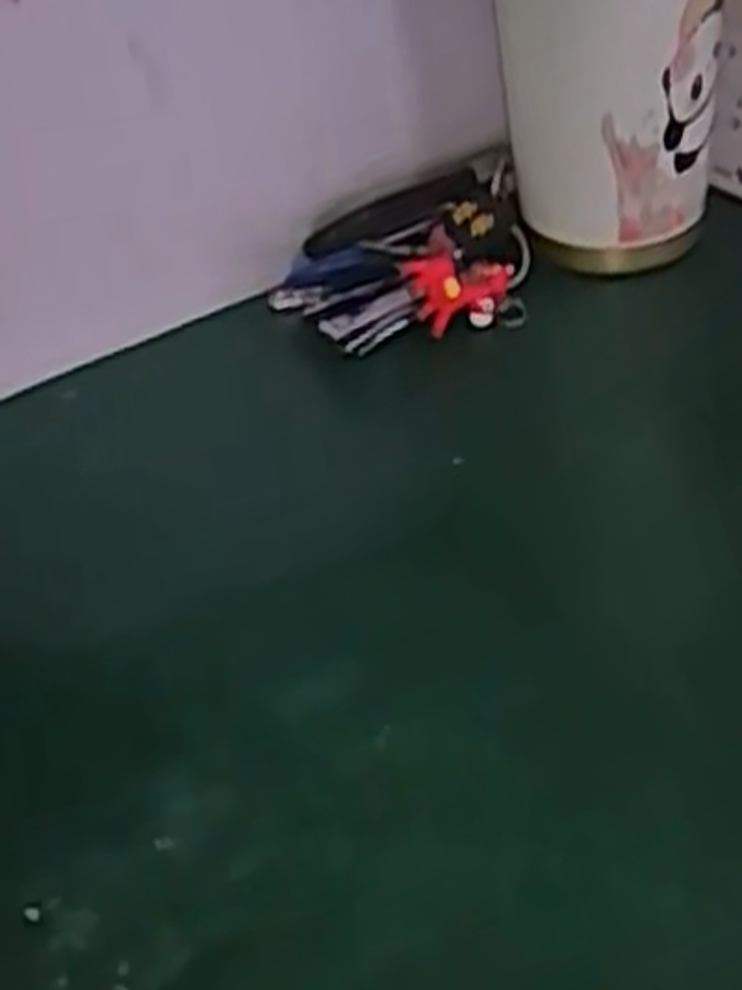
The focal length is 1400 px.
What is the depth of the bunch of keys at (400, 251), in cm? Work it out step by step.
Endpoints: (268, 295), (529, 241)
Real size ≈ 9.1 cm
Size in pixels = sqrt((529 - 268)^2 + (295 - 241)^2) = 267 px
Distance = focal length * real size / size in pixels = 1400 * 9.1 / 267 = 47.7 cm
